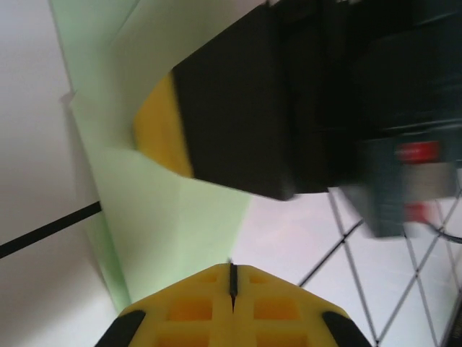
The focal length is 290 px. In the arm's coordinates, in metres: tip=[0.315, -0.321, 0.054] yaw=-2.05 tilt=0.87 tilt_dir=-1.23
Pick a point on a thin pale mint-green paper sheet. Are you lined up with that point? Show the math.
Thin pale mint-green paper sheet: at (174, 224)
Where the gripper would land, going straight down: (169, 260)
Gap right in the picture: about 0.002 m
Gap up in the picture: about 0.016 m
Picture right, in the arm's axes = (cos(yaw), sin(yaw)) = (cos(-2.05), sin(-2.05)) = (-0.461, -0.887)
Picture up, in the arm's axes = (-sin(yaw), cos(yaw)) = (0.887, -0.461)
Move = gap right * picture right + gap up * picture up = 0.002 * (-0.461, -0.887) + 0.016 * (0.887, -0.461) = (0.013, -0.009) m
New position = tip + move = (0.315, -0.321) + (0.013, -0.009) = (0.328, -0.330) m
Length of the move = sqrt(0.013^2 + (-0.009)^2) = 0.016 m
Lined up (within 0.02 m)? 0.016 < 0.02, so yes
